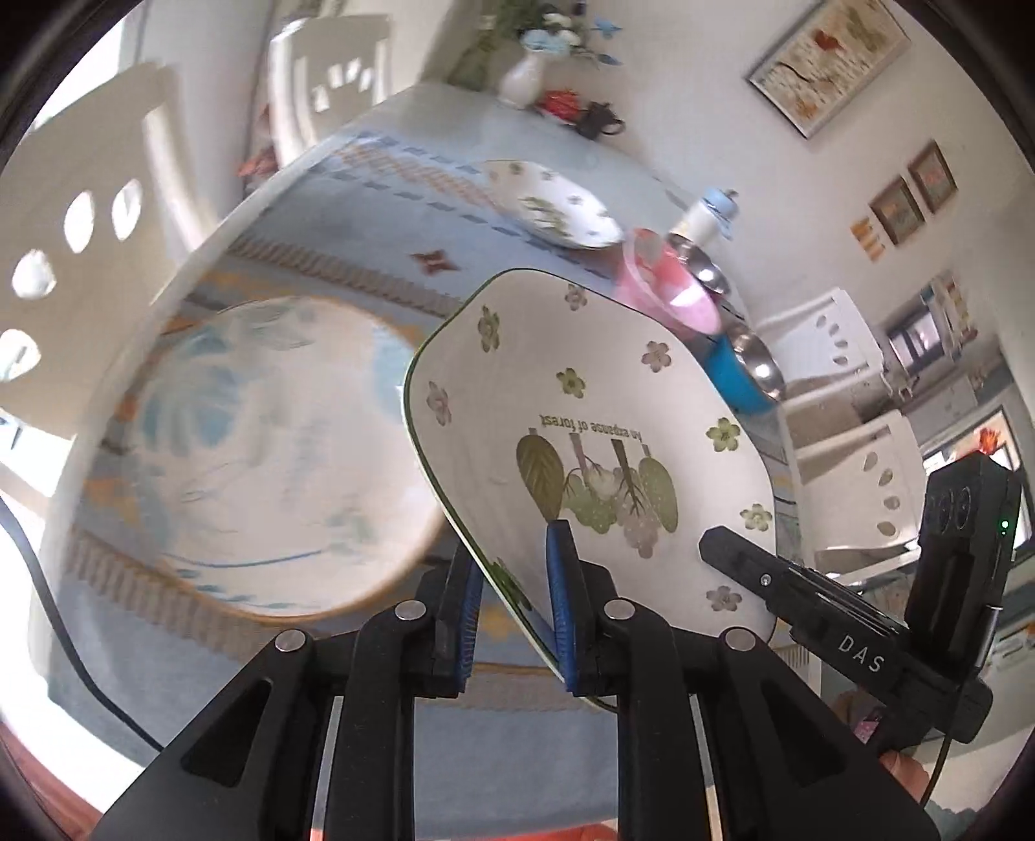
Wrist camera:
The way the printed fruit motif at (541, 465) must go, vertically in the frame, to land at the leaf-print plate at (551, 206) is up.
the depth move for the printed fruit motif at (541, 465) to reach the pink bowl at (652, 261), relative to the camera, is farther
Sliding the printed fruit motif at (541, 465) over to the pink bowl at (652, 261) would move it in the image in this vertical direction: up.
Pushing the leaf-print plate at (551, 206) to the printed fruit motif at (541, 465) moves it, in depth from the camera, closer
